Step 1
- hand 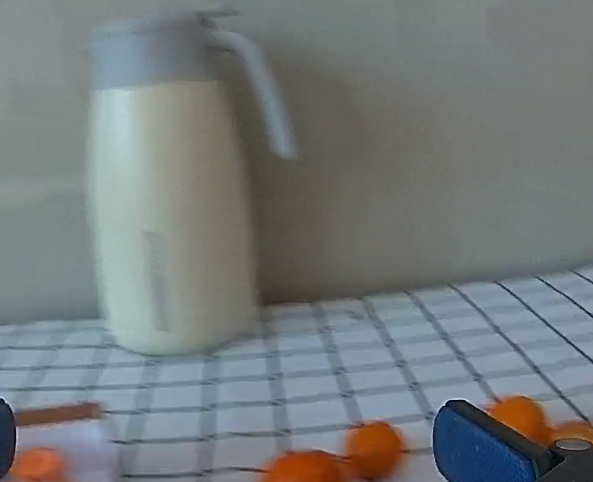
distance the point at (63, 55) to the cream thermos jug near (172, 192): 21.0cm
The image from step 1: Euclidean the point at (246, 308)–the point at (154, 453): 18.8cm
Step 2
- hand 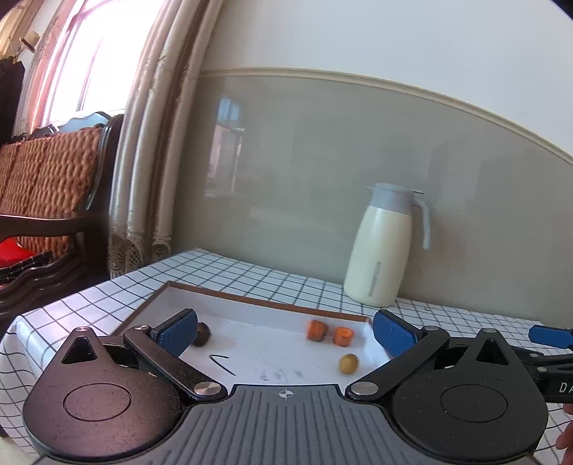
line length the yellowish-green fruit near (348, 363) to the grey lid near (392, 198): 36.7cm
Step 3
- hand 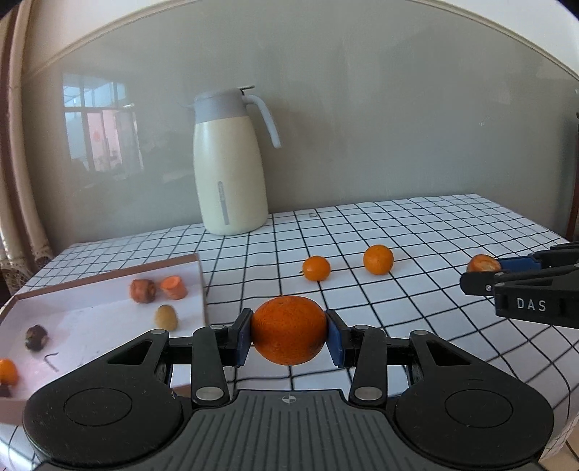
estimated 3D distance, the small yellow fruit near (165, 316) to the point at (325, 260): 20.0cm
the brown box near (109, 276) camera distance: 30.5cm
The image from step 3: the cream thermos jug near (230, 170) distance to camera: 45.6cm
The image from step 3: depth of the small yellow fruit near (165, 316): 25.7cm
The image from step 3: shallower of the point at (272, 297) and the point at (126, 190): The point at (272, 297)
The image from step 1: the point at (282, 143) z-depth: 50.8cm
